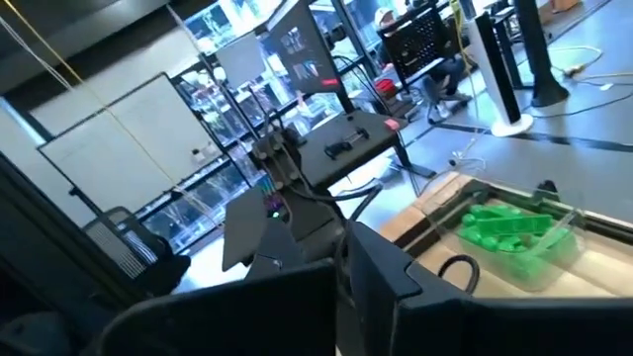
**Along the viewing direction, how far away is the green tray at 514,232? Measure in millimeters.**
From the lens, the green tray at 514,232 is about 594 mm away.

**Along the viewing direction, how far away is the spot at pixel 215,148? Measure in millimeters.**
From the lens, the spot at pixel 215,148 is about 3126 mm away.

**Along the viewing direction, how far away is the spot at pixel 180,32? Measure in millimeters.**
From the lens, the spot at pixel 180,32 is about 3141 mm away.

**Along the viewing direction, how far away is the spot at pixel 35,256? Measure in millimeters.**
From the lens, the spot at pixel 35,256 is about 2030 mm away.

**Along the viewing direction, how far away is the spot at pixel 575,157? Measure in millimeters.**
From the lens, the spot at pixel 575,157 is about 1981 mm away.

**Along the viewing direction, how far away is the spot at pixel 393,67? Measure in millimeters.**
From the lens, the spot at pixel 393,67 is about 2399 mm away.

